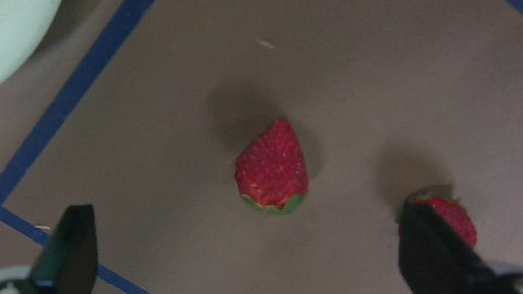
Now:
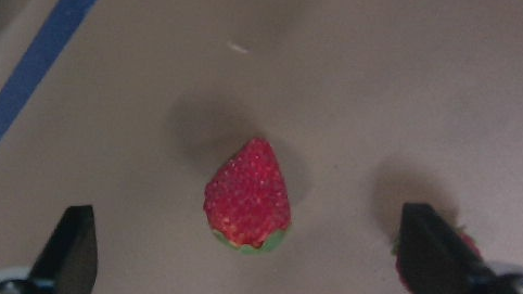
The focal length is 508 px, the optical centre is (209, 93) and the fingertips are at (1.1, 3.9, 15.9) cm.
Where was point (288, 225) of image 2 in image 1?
[305, 191]
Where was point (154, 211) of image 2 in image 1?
[192, 181]
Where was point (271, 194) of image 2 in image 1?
[292, 164]
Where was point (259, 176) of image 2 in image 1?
[282, 149]
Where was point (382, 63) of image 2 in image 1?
[387, 57]
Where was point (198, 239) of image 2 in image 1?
[228, 202]
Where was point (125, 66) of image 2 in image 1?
[172, 59]
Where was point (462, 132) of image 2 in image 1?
[455, 116]
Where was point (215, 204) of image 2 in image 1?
[244, 172]
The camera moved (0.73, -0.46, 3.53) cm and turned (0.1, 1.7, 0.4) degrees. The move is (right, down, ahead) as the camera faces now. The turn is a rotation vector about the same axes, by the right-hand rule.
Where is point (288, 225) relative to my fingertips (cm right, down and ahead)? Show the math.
Match in image 1: (305, 191)
Lens distortion: small
Without the rotation = (305, 191) rotated by (-0.1, -1.7, -0.4) degrees = (290, 191)
Shift in y = 191 - 225 = -34 px
Pixels from centre = 191 - 93 = 98 px
Depth = (focal length × move down - pixels from centre × move ahead) / shift = (508 × (-0.46) - 98 × 3.53) / (-34) = (-233.68 - 345.94) / (-34) = -579.62 / (-34) = 17.0 cm
Right of the camera = (x - centre x) × depth / focal length = (288 - 209) × 17.0 / 508 = 2.6 cm
Down from the camera = (y - centre y) × depth / focal length = (225 - 93) × 17.0 / 508 = 4.4 cm
From the fingertips = (right, down, depth) - fingertips = (2.6, 4.4, 17.0) - (1.1, 3.9, 15.9) = (1.5, 0.5, 1.1) cm
Between the fingers? maybe
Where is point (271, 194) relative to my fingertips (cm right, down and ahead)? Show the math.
Match in image 1: (292, 164)
Lens distortion: small
Without the rotation = (292, 164) rotated by (-0.1, -1.7, -0.4) degrees = (277, 164)
Shift in y = 164 - 194 = -30 px
Pixels from centre = 164 - 93 = 71 px
Depth = (focal length × move down - pixels from centre × move ahead) / shift = (508 × (-0.46) - 71 × 3.53) / (-30) = (-233.68 - 250.63) / (-30) = -484.31 / (-30) = 16.1 cm
Right of the camera = (x - centre x) × depth / focal length = (271 - 209) × 16.1 / 508 = 2.0 cm
Down from the camera = (y - centre y) × depth / focal length = (194 - 93) × 16.1 / 508 = 3.2 cm
From the fingertips = (right, down, depth) - fingertips = (2.0, 3.2, 16.1) - (1.1, 3.9, 15.9) = (0.9, -0.7, 0.2) cm
Between the fingers? yes
